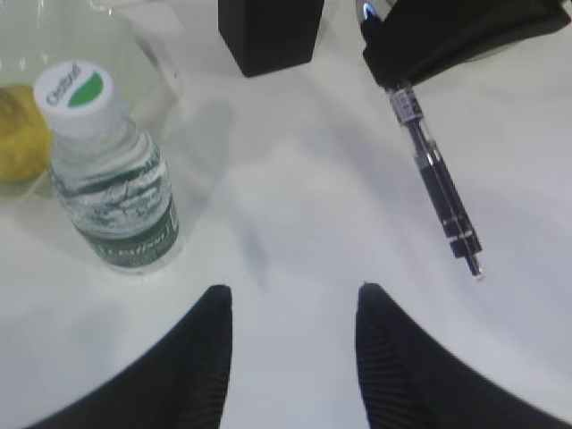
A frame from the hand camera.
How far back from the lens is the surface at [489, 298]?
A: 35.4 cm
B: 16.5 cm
A: 35.4 cm
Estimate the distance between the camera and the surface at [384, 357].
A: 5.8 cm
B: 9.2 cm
B: 9.2 cm
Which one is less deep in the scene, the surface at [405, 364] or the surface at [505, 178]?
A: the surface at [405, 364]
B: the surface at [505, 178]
A: the surface at [405, 364]
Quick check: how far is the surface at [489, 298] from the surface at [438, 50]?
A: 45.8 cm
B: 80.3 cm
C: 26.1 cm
C: 26.1 cm
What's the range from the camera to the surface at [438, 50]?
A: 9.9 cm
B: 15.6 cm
B: 15.6 cm
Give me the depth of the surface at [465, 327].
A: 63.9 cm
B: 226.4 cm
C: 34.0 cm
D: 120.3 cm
C: 34.0 cm
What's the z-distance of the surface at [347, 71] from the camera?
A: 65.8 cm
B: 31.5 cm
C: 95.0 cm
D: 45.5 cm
D: 45.5 cm
